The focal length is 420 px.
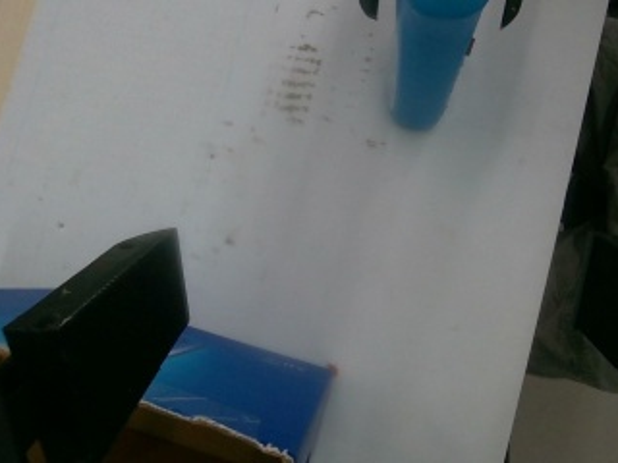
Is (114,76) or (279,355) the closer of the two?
(279,355)

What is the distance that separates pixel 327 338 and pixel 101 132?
27.2cm

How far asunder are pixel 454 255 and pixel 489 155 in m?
0.088

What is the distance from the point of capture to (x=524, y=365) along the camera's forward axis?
31.4cm

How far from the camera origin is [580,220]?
1.531ft

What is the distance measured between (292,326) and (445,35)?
0.237m

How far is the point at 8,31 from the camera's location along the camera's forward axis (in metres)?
0.416

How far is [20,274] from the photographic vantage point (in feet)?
1.262

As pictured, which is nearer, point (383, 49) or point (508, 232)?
point (508, 232)

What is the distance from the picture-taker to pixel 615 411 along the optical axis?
0.883 meters

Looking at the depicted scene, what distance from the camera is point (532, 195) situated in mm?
326

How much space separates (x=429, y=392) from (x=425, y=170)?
178 millimetres

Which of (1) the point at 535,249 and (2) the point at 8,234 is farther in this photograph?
(2) the point at 8,234

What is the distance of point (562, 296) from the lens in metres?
0.407

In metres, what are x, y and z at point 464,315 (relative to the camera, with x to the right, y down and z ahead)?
(0.123, 0.067, 0.324)

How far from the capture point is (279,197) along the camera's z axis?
1.170 ft

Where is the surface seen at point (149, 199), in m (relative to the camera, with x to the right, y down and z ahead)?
(-0.138, -0.028, 0.374)

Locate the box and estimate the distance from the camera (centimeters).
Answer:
(246,381), 26.5 centimeters
